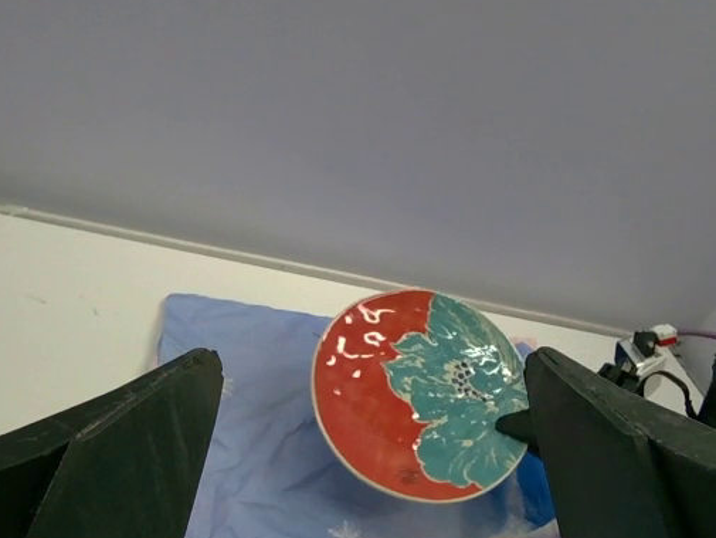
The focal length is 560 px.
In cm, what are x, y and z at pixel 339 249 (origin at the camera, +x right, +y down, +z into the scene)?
(-2.5, -2.8, 79.9)

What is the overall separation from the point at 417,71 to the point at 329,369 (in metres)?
0.37

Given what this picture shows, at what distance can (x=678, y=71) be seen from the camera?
2.238 feet

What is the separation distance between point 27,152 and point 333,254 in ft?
1.28

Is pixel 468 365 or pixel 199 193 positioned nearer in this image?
pixel 468 365

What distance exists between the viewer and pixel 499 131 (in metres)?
0.71

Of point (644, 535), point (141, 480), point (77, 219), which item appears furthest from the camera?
point (77, 219)

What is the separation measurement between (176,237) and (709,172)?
0.76 m

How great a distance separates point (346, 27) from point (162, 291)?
36.2cm

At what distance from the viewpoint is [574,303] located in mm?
911

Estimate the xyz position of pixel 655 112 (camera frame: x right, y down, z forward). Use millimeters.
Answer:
(393, -206, 713)

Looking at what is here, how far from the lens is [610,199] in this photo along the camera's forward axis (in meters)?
0.79

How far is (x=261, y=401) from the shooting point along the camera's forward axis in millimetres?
567

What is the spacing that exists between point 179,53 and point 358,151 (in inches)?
9.01

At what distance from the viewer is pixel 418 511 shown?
0.52 m

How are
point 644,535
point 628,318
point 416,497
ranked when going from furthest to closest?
1. point 628,318
2. point 416,497
3. point 644,535

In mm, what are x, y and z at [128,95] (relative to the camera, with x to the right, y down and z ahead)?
(-255, -192, 642)

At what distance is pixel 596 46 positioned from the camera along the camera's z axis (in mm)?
655

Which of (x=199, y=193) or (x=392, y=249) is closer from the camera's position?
(x=199, y=193)

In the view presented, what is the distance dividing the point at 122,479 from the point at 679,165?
85.7 centimetres

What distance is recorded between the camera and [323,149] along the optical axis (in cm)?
70.5

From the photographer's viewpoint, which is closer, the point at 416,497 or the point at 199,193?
the point at 416,497

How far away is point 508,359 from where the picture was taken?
53.9 cm
